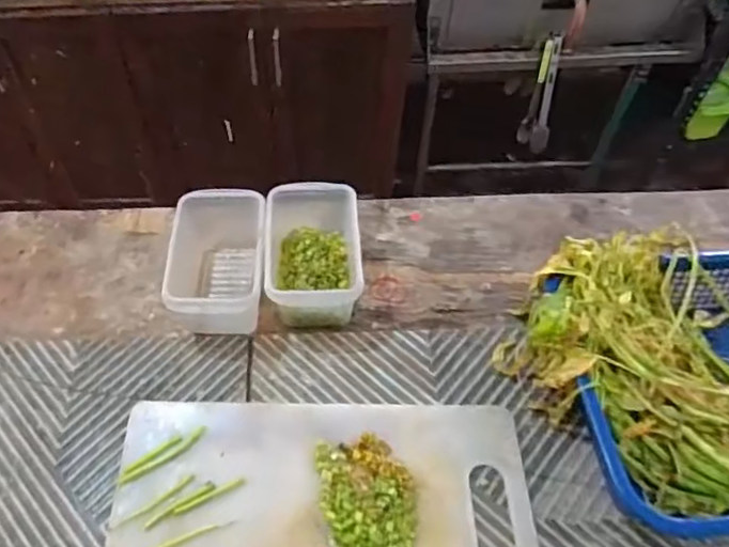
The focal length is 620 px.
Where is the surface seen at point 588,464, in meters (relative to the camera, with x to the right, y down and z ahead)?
(0.212, 0.181, 0.672)

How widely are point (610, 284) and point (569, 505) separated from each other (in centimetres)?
21.5

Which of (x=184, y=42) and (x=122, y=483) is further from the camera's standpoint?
(x=184, y=42)

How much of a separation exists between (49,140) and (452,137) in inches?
46.01

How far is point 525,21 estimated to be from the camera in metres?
1.35

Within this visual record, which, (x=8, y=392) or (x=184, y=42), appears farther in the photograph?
(x=184, y=42)

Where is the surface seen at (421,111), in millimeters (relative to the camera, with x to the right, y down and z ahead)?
(141, -415, 1582)

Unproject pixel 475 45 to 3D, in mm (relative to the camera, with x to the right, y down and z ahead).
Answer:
(243, -513, 1389)

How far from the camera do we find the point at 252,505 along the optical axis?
2.050 ft

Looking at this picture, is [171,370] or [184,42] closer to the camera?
[171,370]

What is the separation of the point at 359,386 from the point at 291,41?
886 mm

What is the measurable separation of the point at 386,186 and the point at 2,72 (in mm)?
1009

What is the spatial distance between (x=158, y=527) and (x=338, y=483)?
17.6cm

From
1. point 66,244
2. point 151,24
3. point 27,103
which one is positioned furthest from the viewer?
point 27,103

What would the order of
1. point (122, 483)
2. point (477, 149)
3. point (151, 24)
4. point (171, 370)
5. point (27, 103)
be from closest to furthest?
1. point (122, 483)
2. point (171, 370)
3. point (151, 24)
4. point (27, 103)
5. point (477, 149)

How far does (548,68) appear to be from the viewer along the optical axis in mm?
1381

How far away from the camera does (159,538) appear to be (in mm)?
599

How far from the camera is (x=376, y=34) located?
1298 millimetres

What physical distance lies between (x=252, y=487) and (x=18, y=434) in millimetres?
262

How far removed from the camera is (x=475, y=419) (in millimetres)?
682

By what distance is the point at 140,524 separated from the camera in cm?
60.3

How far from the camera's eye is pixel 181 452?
2.119 feet

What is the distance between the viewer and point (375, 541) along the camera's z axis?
609 millimetres
